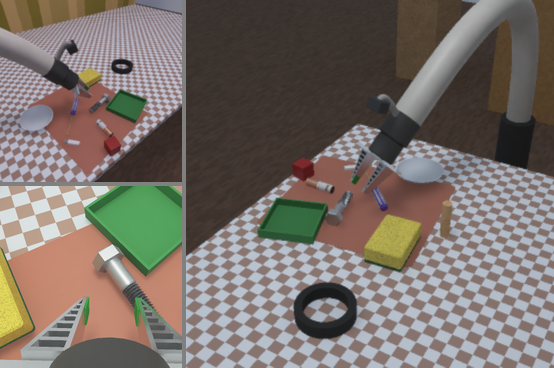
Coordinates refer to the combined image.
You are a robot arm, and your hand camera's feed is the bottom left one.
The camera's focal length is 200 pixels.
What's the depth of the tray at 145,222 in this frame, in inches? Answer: 10.0
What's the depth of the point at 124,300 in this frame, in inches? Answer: 8.7
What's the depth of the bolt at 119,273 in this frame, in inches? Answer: 8.2
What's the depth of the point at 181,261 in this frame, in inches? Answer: 9.2
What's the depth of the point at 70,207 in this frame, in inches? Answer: 10.8
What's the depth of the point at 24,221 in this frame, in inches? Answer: 10.7
